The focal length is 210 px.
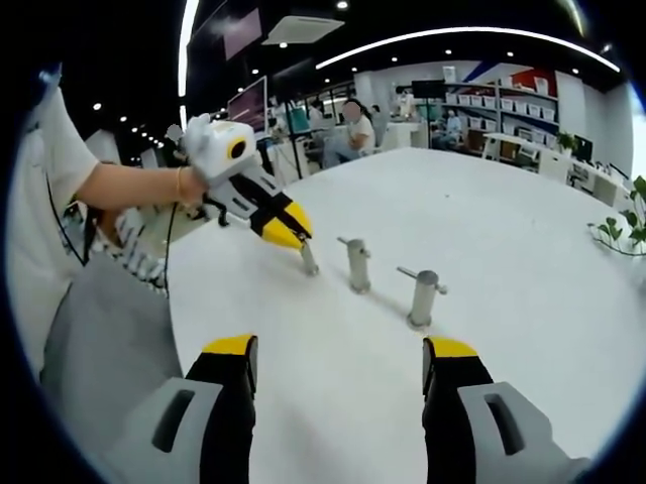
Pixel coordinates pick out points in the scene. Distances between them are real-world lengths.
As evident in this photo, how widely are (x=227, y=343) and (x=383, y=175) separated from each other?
622 mm

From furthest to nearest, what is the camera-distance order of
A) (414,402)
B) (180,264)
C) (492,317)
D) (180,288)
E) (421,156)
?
(421,156) → (180,264) → (180,288) → (492,317) → (414,402)

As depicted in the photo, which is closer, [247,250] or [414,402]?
[414,402]

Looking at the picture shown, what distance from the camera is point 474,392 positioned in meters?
0.07

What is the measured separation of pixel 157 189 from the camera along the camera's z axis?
21.9 cm

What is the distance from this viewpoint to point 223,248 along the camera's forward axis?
15.82 inches

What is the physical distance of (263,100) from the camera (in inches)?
24.12

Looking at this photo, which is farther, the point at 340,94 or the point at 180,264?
the point at 340,94

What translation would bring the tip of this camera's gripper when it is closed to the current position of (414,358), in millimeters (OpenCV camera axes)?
(70, 43, 43)

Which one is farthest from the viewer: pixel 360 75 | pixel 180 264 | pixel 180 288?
pixel 360 75

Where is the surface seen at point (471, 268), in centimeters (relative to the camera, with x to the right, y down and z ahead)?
(18.8, 3.2, 24.7)

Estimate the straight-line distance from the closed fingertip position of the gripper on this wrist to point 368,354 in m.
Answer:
0.08

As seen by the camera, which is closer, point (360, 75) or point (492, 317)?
point (492, 317)

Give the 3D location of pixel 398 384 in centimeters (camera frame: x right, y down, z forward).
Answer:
(5.6, 12.1, 15.1)

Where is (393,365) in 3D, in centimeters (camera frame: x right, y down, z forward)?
(5.4, 10.9, 16.8)

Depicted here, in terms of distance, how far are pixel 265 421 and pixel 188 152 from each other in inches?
11.11

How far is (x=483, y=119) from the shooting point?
3322 millimetres

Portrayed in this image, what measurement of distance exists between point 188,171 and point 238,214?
0.10 m

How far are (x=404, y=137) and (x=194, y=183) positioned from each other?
3749mm

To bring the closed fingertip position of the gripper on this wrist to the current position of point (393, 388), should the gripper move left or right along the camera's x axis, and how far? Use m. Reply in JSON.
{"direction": "right", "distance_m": 0.047}

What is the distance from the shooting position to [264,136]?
0.66 m

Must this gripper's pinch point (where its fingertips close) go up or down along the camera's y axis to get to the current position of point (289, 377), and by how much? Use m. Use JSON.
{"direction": "down", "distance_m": 0.063}

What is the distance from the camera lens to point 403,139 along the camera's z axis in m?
3.21

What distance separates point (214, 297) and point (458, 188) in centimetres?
59.9

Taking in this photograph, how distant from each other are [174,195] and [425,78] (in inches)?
239.47

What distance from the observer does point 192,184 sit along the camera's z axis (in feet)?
0.73

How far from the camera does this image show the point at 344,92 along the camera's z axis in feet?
16.09
